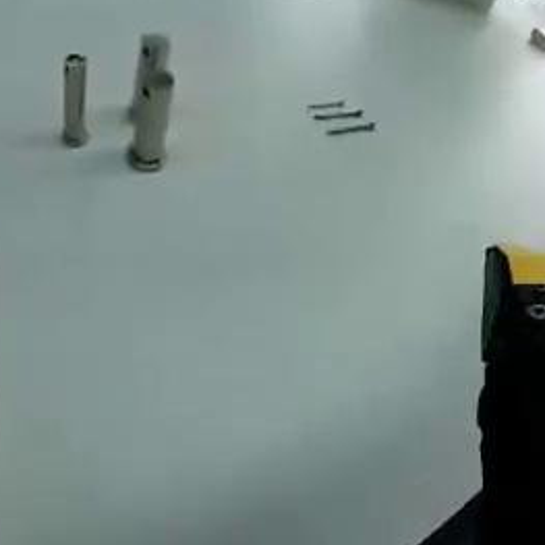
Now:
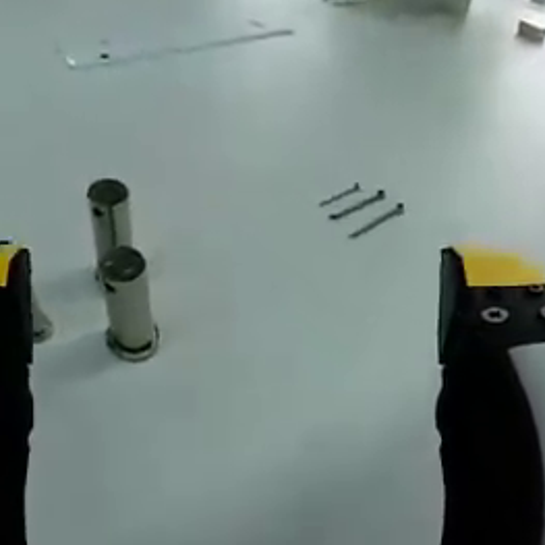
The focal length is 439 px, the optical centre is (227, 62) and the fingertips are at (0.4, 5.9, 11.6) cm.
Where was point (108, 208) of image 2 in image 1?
[154, 49]
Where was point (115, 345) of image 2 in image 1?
[132, 156]
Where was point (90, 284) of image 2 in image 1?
[123, 116]
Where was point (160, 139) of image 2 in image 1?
[194, 39]
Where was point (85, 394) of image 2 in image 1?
[101, 193]
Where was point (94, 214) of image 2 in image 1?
[142, 54]
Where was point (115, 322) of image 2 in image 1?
[136, 139]
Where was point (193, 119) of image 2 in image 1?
[223, 31]
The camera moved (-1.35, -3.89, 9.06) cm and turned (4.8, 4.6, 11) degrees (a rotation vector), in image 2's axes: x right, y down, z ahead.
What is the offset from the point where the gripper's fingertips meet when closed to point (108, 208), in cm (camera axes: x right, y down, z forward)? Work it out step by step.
In image 1: (154, 49)
Lens distortion: too large to triangulate
Estimated depth ≈ 18.3 cm
Right of the camera ≈ -5.3 cm
Down from the camera ≈ 6.5 cm
Offset = (right, down, depth) − fingertips = (-5.3, 6.5, 18.3) − (0.4, 5.9, 11.6) = (-5.7, 0.6, 6.7) cm
If I closed now, would that point be between the fingertips? no
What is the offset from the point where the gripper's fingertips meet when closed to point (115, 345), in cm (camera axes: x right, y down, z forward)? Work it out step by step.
In image 1: (132, 156)
Lens distortion: too large to triangulate
Estimated depth ≈ 17.4 cm
Right of the camera ≈ -5.4 cm
Down from the camera ≈ 13.5 cm
Offset = (right, down, depth) − fingertips = (-5.4, 13.5, 17.4) − (0.4, 5.9, 11.6) = (-5.8, 7.6, 5.8) cm
If I closed now, would that point be between the fingertips? no
